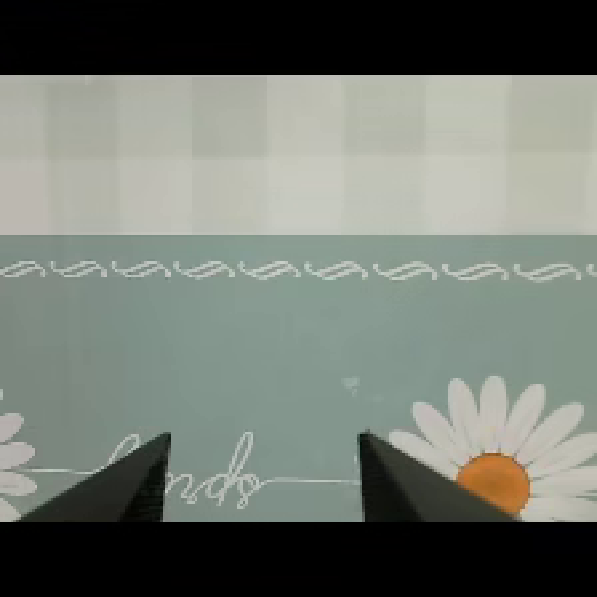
> depth of pixel (139, 425)
Answer in inches. Answer in JSON.
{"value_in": 13.5}
> What's the camera depth reading for pixel (41, 425) in inches? Answer in JSON.
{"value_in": 13.8}
> Work out how far pixel (131, 374) is from the camera's viewpoint. Answer in inches. Answer in JSON.
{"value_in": 13.4}
> depth of pixel (475, 345)
Answer in inches. Answer in JSON.
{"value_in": 12.5}
> How far from the camera would you say pixel (115, 273) is in inches? Answer in JSON.
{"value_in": 13.1}
> What's the as-the-crow-flies distance from pixel (91, 427) to pixel (30, 233) in inches? Answer in JSON.
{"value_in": 4.5}
